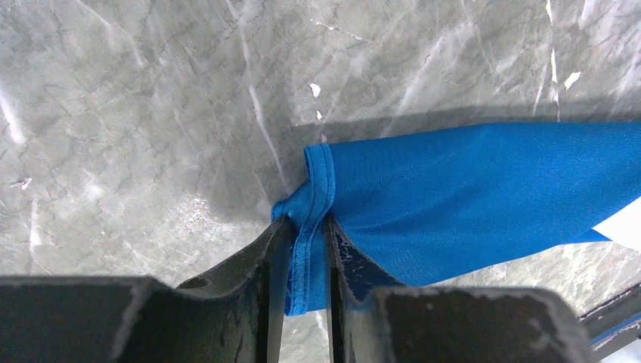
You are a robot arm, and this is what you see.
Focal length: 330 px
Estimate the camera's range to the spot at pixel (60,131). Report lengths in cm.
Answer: roughly 10.9 centimeters
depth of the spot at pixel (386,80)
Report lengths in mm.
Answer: roughly 131 millimeters
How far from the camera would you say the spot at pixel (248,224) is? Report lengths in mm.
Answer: roughly 149 millimeters
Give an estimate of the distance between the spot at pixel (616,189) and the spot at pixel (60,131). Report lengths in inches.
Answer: roughly 9.6 inches
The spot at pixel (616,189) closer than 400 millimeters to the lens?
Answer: yep
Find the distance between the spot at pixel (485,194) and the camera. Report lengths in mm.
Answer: roughly 154 millimeters
